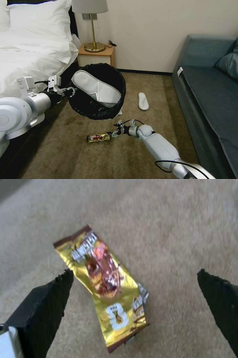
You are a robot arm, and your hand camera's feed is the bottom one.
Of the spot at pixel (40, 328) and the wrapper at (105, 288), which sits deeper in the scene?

Out of the spot at pixel (40, 328) and the wrapper at (105, 288), the one further from the camera is the wrapper at (105, 288).

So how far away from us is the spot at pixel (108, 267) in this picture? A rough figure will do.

The depth of the spot at pixel (108, 267) is 23 cm.

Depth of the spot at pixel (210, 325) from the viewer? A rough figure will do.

From the viewpoint of this photo, the spot at pixel (210, 325) is 17 cm away.

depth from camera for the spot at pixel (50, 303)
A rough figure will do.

The camera is separated from the spot at pixel (50, 303) by 9 cm.

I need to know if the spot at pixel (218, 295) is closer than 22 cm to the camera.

yes

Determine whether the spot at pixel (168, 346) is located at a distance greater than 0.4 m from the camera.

no

